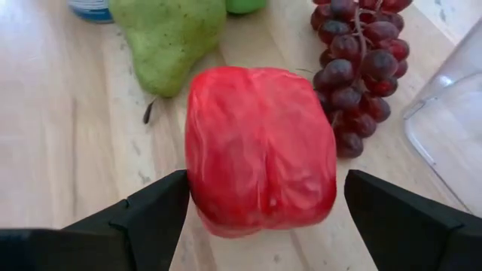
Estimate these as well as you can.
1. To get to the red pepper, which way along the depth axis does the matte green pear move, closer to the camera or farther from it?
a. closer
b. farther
a. closer
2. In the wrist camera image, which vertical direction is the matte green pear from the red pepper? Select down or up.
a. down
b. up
b. up
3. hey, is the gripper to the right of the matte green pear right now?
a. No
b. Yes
b. Yes
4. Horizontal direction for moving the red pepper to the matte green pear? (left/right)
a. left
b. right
a. left
